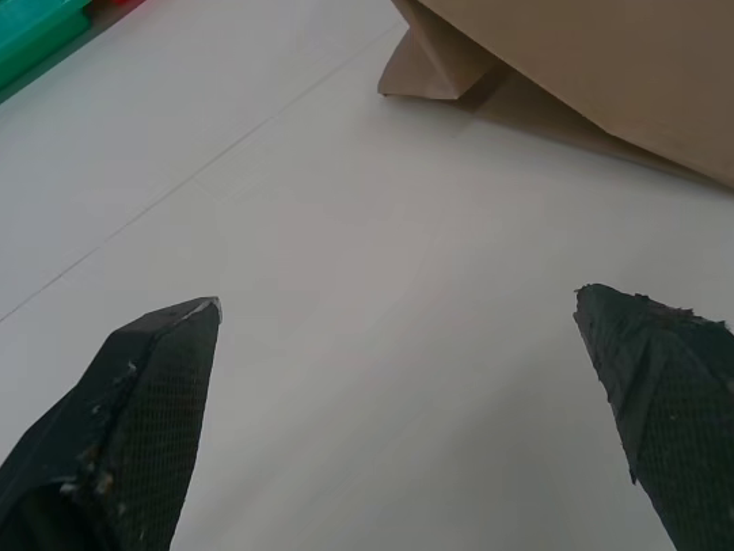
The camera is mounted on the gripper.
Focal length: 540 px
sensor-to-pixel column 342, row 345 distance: 19.6 cm
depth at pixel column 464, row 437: 15.6 cm
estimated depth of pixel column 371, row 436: 17.1 cm
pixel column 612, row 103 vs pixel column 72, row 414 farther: pixel column 612, row 103
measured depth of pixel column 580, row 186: 20.1 cm
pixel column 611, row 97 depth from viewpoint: 18.3 cm
